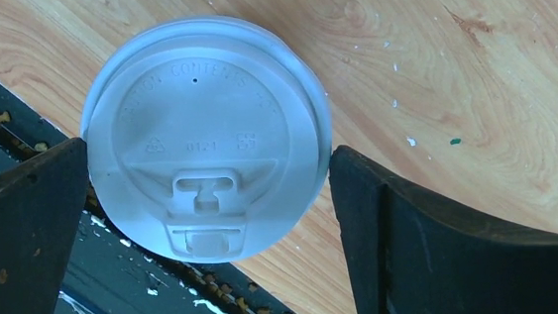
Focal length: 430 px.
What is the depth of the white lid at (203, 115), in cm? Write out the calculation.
Actual size ≈ 8.6 cm
Edges: (185, 19), (232, 260)
Size in the image = √((232 − 185)² + (260 − 19)²) = 246 px
Distance from the camera = focal length × actual size ÷ size in the image = 430 × 8.6 ÷ 246 = 15.0 cm
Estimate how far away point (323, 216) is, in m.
0.265
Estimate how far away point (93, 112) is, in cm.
14.0
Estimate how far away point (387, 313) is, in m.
0.094
